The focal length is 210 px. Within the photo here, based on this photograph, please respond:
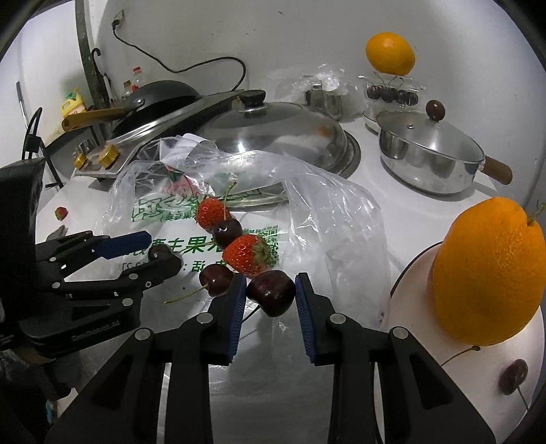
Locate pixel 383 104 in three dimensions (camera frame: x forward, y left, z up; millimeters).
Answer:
(307, -212, 223)

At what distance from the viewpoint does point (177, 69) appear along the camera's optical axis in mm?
546

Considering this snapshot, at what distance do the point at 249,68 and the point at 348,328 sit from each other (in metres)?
0.64

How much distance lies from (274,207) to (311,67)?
442mm

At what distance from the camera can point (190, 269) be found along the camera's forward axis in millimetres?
183

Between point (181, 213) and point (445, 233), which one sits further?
point (181, 213)

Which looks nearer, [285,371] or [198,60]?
[285,371]

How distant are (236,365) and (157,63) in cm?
92.2

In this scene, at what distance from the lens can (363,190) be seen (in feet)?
0.48

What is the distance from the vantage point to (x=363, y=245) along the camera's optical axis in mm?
118

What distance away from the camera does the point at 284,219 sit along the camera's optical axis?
0.21 m

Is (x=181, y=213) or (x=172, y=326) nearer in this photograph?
(x=172, y=326)

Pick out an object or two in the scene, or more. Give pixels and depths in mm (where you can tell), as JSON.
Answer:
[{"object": "large pot lid", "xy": [280, 129], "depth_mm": 255}, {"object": "cherry", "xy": [514, 372]}, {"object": "white plate", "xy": [409, 293], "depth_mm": 111}, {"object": "black wok", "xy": [160, 95], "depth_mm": 410}, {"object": "lidded steel pan", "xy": [430, 153], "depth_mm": 170}, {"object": "stray strawberry", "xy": [61, 213]}]

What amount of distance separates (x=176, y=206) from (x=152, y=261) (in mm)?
110

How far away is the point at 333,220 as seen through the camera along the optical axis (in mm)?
136

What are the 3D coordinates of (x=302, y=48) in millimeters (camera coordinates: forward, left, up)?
(391, -81, 442)

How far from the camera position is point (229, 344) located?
0.228 ft

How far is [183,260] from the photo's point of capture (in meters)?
0.19
